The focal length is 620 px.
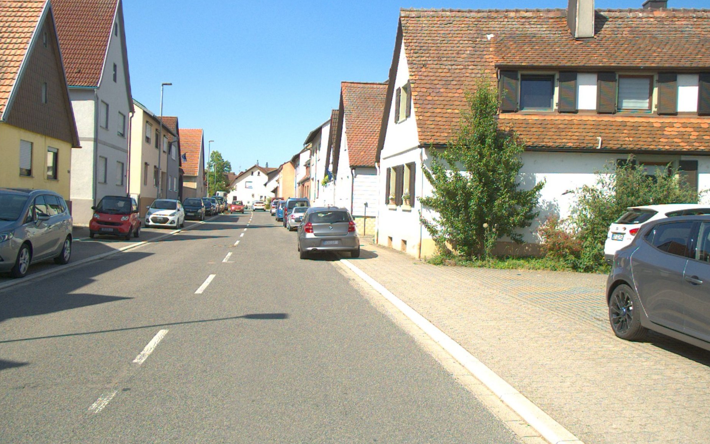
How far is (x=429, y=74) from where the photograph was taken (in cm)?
1900

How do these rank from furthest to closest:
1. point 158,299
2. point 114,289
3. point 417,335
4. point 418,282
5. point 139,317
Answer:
point 418,282 > point 114,289 > point 158,299 > point 139,317 > point 417,335

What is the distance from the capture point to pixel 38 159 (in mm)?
23409

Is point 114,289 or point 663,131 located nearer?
point 114,289

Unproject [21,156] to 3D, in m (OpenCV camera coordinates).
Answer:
(-11.84, -2.22, 21.99)

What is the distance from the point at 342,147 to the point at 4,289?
26.5m

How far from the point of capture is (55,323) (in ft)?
25.4

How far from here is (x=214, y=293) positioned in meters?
10.2

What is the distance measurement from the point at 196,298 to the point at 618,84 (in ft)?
45.4

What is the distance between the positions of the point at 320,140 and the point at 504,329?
42.9 metres

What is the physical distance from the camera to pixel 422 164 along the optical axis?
696 inches

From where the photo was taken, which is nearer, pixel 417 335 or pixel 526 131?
pixel 417 335

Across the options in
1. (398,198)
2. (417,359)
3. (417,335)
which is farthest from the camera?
(398,198)

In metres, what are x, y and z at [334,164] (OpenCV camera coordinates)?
(-1.26, -3.38, 37.77)

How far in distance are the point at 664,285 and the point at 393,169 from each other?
16.1m

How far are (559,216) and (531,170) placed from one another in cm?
165

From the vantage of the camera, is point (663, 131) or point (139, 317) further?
point (663, 131)

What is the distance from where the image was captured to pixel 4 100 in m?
20.4

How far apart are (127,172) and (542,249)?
29311mm

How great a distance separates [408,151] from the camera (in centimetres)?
1999

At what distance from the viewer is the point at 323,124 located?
48867mm

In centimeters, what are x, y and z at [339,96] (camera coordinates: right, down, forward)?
(-87, -676, 3496)

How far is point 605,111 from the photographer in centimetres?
1768
